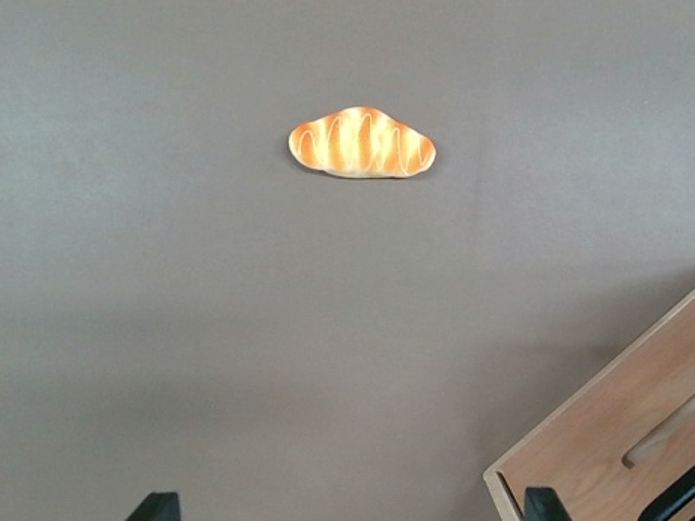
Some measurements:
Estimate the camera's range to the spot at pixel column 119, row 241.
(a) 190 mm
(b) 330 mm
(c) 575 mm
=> c
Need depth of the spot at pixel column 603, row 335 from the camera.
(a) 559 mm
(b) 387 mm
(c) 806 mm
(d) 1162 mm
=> a
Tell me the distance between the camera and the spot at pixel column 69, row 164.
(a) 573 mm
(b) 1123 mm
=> a
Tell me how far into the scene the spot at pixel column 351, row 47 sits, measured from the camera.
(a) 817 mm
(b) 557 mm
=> b
